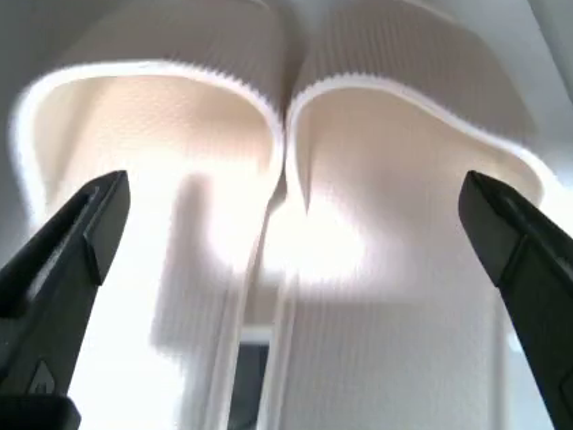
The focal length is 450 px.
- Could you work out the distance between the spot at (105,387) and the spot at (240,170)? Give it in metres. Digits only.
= 0.087
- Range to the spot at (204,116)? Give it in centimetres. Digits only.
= 16.8
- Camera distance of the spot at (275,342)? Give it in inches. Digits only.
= 6.0
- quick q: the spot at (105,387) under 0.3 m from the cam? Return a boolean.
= True
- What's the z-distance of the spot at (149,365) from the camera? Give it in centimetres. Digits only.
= 14.2
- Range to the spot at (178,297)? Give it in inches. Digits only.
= 6.0
